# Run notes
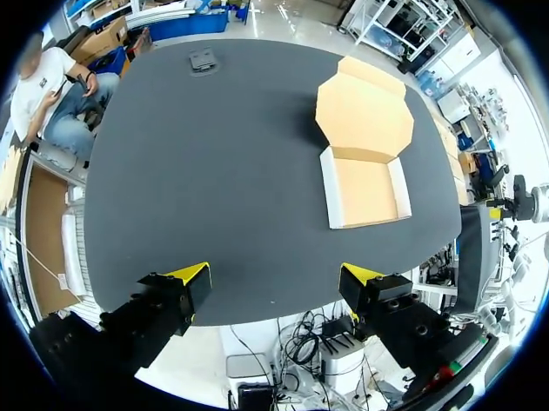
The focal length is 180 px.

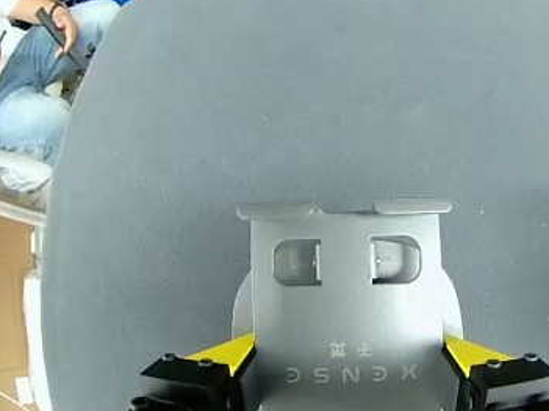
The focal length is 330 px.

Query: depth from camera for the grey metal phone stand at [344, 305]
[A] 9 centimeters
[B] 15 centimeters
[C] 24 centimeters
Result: [A] 9 centimeters
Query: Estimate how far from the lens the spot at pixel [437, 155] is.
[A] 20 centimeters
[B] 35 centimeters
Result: [A] 20 centimeters
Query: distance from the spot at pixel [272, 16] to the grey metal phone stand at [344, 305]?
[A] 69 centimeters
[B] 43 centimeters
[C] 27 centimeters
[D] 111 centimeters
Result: [C] 27 centimeters
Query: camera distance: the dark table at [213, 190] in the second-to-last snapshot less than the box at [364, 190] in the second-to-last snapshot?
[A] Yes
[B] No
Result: [A] Yes
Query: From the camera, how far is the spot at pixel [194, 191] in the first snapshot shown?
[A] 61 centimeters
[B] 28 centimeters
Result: [B] 28 centimeters
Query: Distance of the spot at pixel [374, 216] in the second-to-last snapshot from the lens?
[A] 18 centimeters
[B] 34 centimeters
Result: [B] 34 centimeters
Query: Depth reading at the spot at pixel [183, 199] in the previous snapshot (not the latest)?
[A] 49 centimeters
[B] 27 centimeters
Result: [B] 27 centimeters
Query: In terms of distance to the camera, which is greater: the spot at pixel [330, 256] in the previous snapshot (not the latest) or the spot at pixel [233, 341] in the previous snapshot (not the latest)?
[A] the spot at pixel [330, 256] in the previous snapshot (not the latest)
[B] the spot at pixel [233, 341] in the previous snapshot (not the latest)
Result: [B] the spot at pixel [233, 341] in the previous snapshot (not the latest)
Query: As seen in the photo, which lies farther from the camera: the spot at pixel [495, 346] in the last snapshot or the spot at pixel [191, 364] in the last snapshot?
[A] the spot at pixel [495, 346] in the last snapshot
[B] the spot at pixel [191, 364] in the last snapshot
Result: [A] the spot at pixel [495, 346] in the last snapshot
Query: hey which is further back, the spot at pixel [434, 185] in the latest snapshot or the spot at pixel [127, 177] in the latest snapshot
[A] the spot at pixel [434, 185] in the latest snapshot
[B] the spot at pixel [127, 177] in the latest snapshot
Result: [B] the spot at pixel [127, 177] in the latest snapshot
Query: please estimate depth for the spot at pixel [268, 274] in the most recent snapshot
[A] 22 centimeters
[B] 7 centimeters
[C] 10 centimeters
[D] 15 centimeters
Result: [C] 10 centimeters
